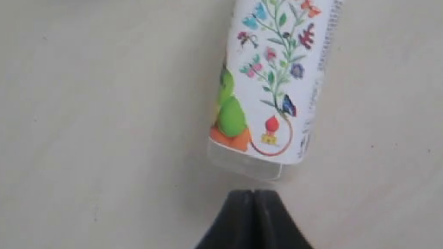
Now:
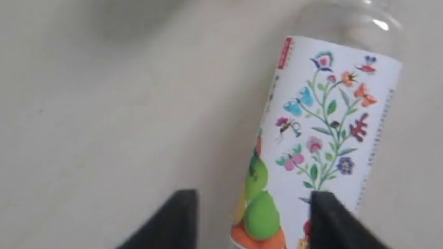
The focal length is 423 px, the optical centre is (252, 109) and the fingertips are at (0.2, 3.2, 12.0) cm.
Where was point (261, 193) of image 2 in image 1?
[229, 98]
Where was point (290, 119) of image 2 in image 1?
[248, 32]
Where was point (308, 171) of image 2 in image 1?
[266, 77]
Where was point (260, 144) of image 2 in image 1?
[226, 56]
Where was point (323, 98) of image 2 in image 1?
[275, 12]
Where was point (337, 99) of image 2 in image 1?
[286, 12]
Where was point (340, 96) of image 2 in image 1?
[288, 9]
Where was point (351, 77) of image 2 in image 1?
out of view
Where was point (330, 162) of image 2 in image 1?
[284, 68]
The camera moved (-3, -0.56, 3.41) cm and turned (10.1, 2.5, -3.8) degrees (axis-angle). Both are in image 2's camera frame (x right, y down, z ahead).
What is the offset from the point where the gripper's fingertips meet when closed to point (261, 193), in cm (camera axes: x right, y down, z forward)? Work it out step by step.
Same point in image 1: (229, 98)
Lens distortion: small
Corrected for the turn = (229, 98) rotated by (-10.1, -2.5, 3.8) degrees = (208, 171)
Parallax in x = 208 − 261 = -53 px
Pixels from centre = 208 − 252 = -44 px
Depth = (focal length × move right − pixels from centre × move ahead) / parallax = (423 × (-3) − (-44) × 3.41) / (-53) = (-1269 − (-150.04)) / (-53) = -1118.96 / (-53) = 21.1 cm
Right of the camera = (x − centre x) × depth / focal length = (261 − 252) × 21.1 / 423 = 0.4 cm
Down from the camera = (y − centre y) × depth / focal length = (193 − 109) × 21.1 / 423 = 4.2 cm
From the fingertips = (right, down, depth) − fingertips = (0.4, 4.2, 21.1) − (0.2, 3.2, 12.0) = (0.2, 1.0, 9.1) cm
If I closed now, would that point be between the fingertips? no
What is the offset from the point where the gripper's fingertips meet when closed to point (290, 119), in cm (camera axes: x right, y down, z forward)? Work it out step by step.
Same point in image 1: (248, 32)
Lens distortion: small
Corrected for the turn = (248, 32) rotated by (-10.1, -2.5, 3.8) degrees = (232, 107)
Parallax in x = 232 − 290 = -58 px
Pixels from centre = 232 − 252 = -20 px
Depth = (focal length × move right − pixels from centre × move ahead) / parallax = (423 × (-3) − (-20) × 3.41) / (-58) = (-1269 − (-68.2)) / (-58) = -1200.8 / (-58) = 20.7 cm
Right of the camera = (x − centre x) × depth / focal length = (290 − 252) × 20.7 / 423 = 1.9 cm
Down from the camera = (y − centre y) × depth / focal length = (119 − 109) × 20.7 / 423 = 0.5 cm
From the fingertips = (right, down, depth) − fingertips = (1.9, 0.5, 20.7) − (0.2, 3.2, 12.0) = (1.7, -2.7, 8.7) cm
If I closed now, would that point be between the fingertips? no
